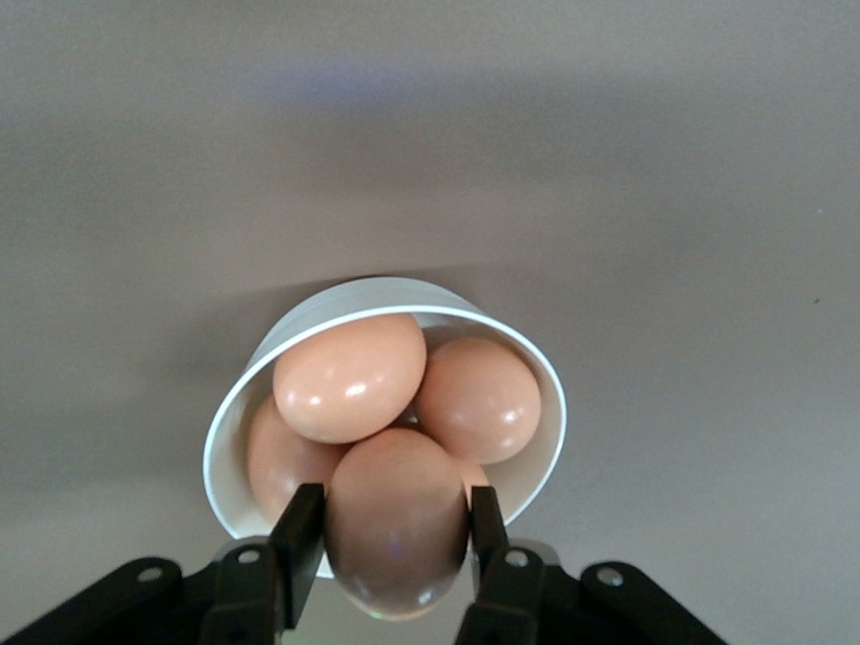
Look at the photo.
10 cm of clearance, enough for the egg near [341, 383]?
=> yes
